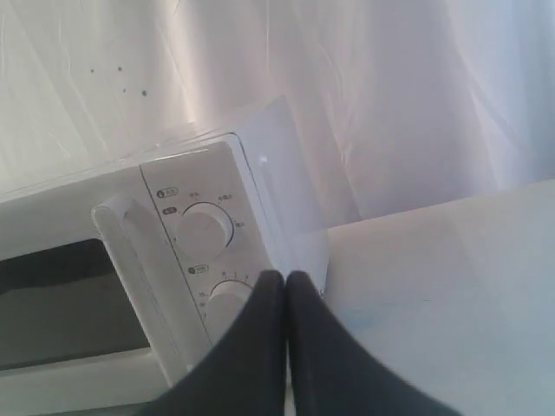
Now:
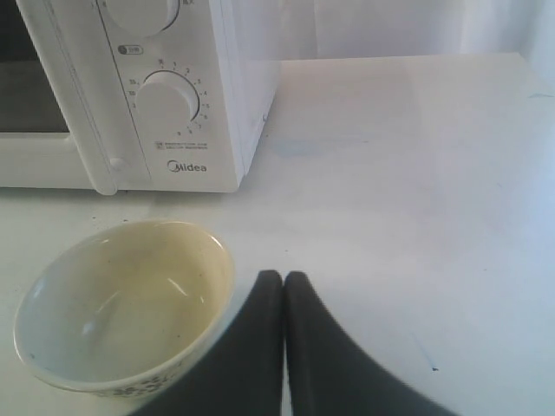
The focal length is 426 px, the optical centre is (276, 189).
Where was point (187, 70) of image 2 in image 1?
[246, 276]
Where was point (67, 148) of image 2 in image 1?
[150, 362]
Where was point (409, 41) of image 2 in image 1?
[444, 188]
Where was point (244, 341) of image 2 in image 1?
on the gripper
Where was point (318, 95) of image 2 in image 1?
[370, 257]
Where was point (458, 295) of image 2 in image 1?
out of view
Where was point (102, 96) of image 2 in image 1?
[178, 311]
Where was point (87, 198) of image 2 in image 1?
hidden
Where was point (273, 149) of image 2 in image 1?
hidden
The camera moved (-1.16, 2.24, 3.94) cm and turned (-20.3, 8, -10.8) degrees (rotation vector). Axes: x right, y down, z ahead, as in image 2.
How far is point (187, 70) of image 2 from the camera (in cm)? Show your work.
Match in image 1: (246, 276)
Lens distortion: small
Corrected for the turn = (246, 276) rotated by (20.3, -8, 10.8) degrees = (184, 111)
Shift in y = 111 − 70 = 41 px
Pixels from centre = 111 − 189 = -78 px
Depth = (focal length × move down − pixels from centre × move ahead) ÷ shift = (426 × 2.24 − (-78) × 3.94) ÷ 41 = (954.24 − (-307.32)) ÷ 41 = 1261.56 ÷ 41 = 30.8 cm
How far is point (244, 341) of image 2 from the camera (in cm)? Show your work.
Match in image 1: it moves with the camera, so can't triangulate
Estimated depth ≈ 8.0 cm
